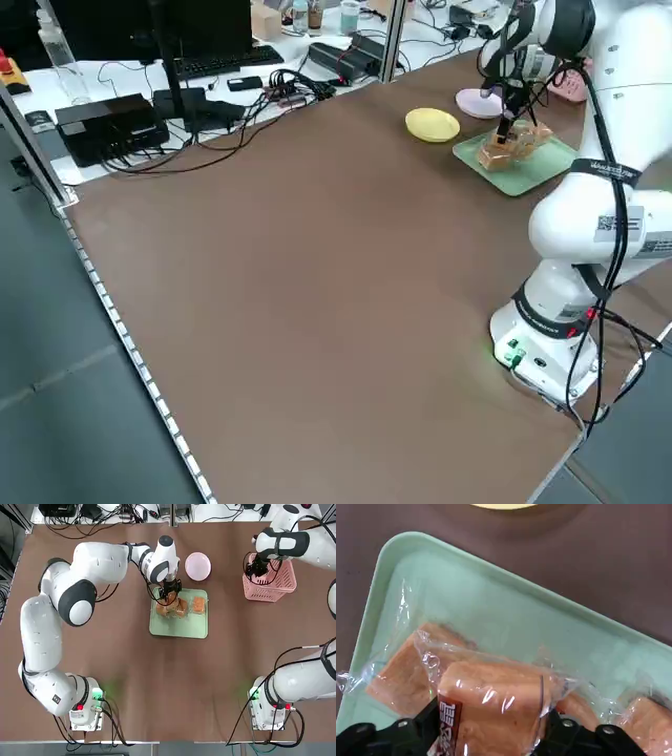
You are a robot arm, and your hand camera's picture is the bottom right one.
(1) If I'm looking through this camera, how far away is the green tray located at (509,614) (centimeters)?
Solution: 19.5 cm, roughly.
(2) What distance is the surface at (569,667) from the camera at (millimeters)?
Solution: About 210 mm.
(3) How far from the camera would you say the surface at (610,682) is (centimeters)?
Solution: That's 21.5 cm.
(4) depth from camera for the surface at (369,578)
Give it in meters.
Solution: Around 0.188 m.
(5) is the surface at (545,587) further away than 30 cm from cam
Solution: Nope.
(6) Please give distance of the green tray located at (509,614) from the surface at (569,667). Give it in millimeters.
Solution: About 82 mm, straight-line.
